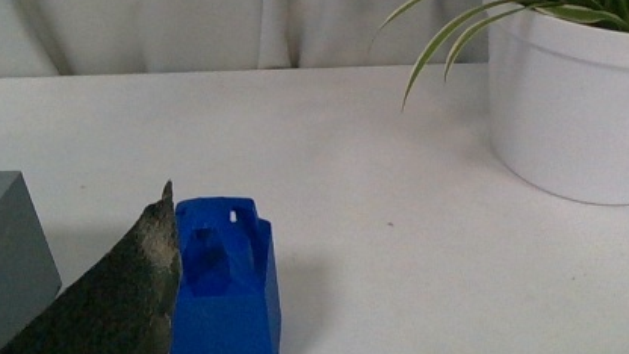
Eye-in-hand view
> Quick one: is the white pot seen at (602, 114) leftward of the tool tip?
no
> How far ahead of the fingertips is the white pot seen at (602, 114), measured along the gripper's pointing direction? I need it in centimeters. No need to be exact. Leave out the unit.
24
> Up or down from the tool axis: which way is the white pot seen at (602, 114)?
down
